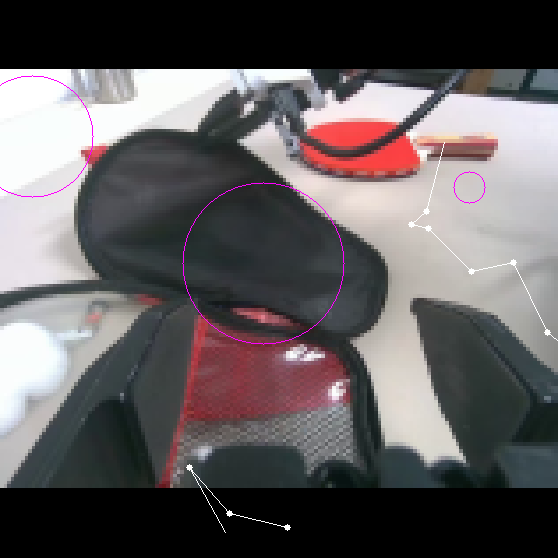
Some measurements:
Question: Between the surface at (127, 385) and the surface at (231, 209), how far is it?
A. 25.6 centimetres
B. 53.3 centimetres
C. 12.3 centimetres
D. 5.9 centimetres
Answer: A

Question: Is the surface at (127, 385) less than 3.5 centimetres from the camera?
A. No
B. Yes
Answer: A

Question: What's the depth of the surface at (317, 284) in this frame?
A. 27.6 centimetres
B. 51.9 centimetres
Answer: A

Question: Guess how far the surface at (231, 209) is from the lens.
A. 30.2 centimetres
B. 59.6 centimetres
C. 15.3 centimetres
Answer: A

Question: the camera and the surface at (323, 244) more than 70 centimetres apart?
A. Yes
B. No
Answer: B

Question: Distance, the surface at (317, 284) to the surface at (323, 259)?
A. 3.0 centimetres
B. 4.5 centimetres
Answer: A

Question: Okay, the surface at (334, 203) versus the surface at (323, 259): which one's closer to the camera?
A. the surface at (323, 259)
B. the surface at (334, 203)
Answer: A

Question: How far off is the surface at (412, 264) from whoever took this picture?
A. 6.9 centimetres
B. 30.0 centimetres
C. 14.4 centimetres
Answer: B

